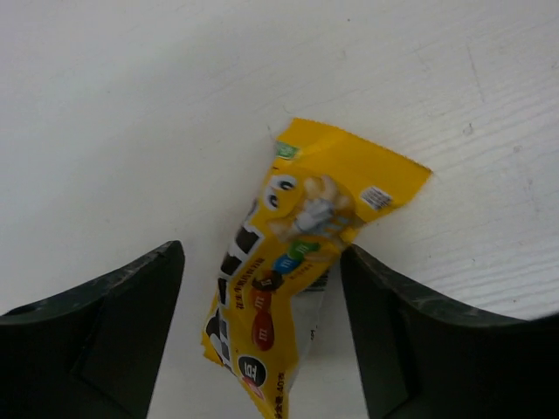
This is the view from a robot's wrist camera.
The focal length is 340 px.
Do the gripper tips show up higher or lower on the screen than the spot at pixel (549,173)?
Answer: Lower.
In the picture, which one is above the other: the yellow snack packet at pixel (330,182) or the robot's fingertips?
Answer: The yellow snack packet at pixel (330,182).
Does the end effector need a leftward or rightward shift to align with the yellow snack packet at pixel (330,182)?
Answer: Right.
